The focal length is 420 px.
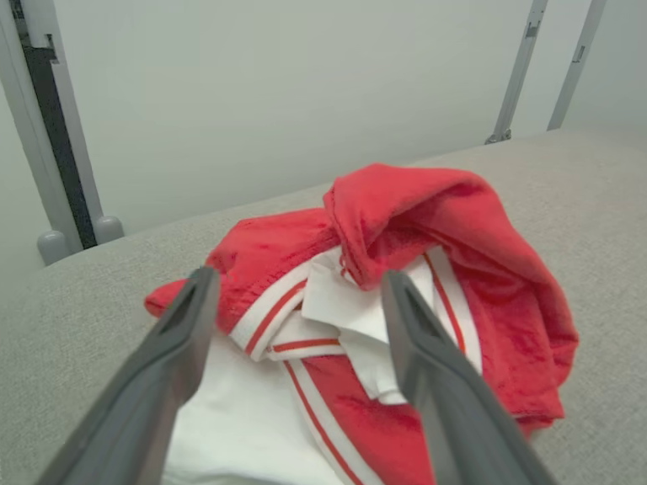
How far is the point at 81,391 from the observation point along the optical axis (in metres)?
0.239

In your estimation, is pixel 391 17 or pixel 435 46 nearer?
pixel 391 17

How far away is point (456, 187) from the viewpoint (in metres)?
0.189

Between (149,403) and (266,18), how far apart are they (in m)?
0.674

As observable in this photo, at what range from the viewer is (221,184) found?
729 mm

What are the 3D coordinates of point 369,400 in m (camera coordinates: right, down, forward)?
(0.020, 0.071, 0.183)

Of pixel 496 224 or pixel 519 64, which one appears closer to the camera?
pixel 496 224

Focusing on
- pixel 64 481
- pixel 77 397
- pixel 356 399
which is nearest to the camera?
pixel 64 481

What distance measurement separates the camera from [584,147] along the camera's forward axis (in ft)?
2.226

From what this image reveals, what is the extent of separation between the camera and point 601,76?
940 millimetres

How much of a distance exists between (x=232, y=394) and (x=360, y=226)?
104 mm

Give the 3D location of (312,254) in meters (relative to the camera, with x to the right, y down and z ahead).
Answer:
(-0.006, 0.006, 0.201)

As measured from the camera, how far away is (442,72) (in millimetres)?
937

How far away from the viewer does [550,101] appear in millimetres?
1080

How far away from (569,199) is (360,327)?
1.328ft

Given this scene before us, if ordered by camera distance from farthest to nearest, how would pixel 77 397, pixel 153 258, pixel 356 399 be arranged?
1. pixel 153 258
2. pixel 77 397
3. pixel 356 399

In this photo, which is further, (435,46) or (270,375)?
(435,46)

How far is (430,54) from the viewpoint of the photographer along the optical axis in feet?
2.898

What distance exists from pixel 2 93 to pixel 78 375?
0.417 meters

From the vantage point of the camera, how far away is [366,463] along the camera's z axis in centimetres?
17.9

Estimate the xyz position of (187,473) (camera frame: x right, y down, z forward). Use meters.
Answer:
(-0.062, 0.105, 0.178)

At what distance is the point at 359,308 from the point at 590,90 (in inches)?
41.69

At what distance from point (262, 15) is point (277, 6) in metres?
0.029
